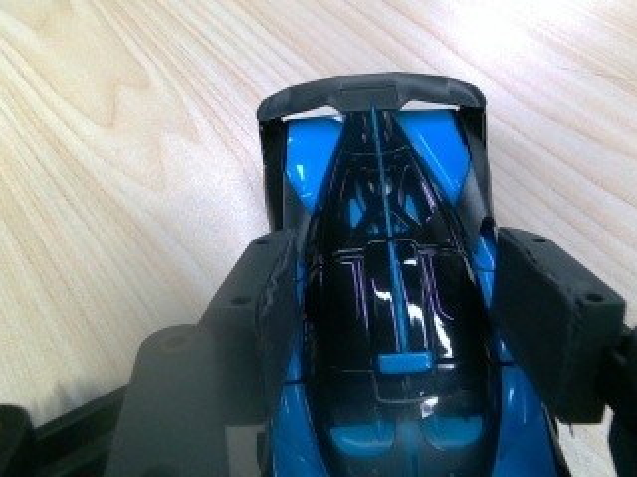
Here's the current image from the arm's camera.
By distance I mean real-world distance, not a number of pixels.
How far are the spot at (x=82, y=372) and the spot at (x=176, y=114) from each other? Answer: Approximately 10.2 cm
For this photo, is the spot at (x=100, y=44) or the spot at (x=82, y=372) closer to the camera? Answer: The spot at (x=82, y=372)
If you measured from the camera, would the spot at (x=231, y=199) or the spot at (x=40, y=74) be closer? Answer: The spot at (x=231, y=199)
How far does the camera sit from the spot at (x=176, y=114)? Answer: Approximately 18.0 cm
Distance from camera to the spot at (x=448, y=118): does it exceed 7 cm? (yes/no) Answer: Yes
What's the z-distance of the spot at (x=180, y=356) from the camera? Answer: Approximately 6.3 cm
how far apart the spot at (x=100, y=44) and the spot at (x=180, y=356) Answer: Approximately 19.5 cm
